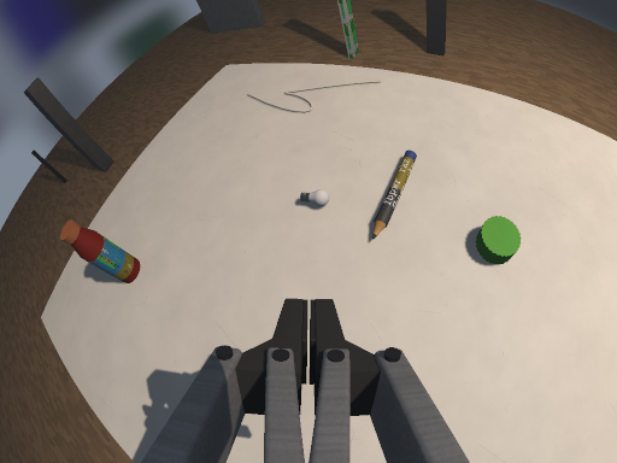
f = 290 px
Range to point 22,352?
Around 48.6 inches.

Range to the bottle at 100,252?
Around 12.4 inches.

Range to the marker at 394,193?
Around 12.9 inches.

Range to point 372,121?
Around 16.4 inches.

Range to point 225,255?
Around 14.2 inches.

Range to the cap at 498,240?
Around 10.2 inches.

